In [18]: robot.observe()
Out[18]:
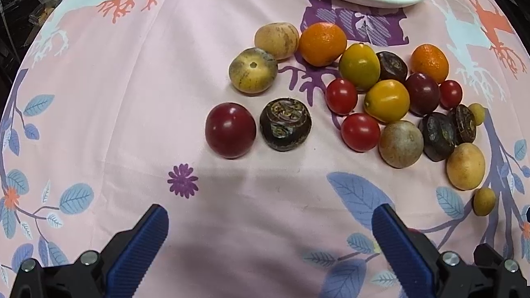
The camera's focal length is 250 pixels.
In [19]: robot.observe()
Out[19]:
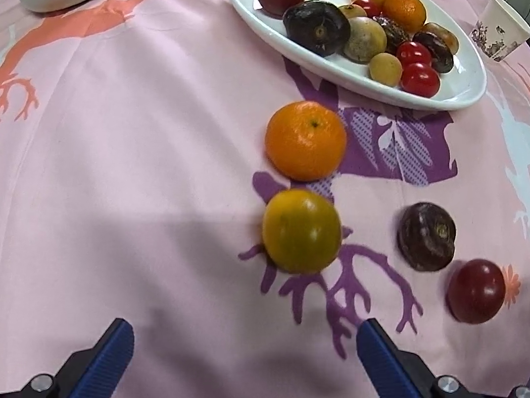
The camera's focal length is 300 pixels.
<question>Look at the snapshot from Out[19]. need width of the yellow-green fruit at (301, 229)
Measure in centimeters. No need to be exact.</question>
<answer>4 centimetres</answer>
